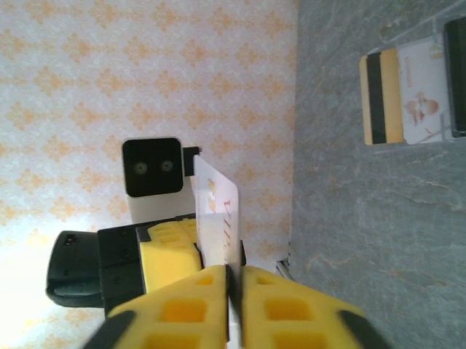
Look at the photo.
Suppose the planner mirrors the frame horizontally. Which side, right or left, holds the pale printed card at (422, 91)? Left.
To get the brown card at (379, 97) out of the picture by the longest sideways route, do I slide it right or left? Left.
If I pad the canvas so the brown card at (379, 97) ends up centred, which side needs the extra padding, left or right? Right.
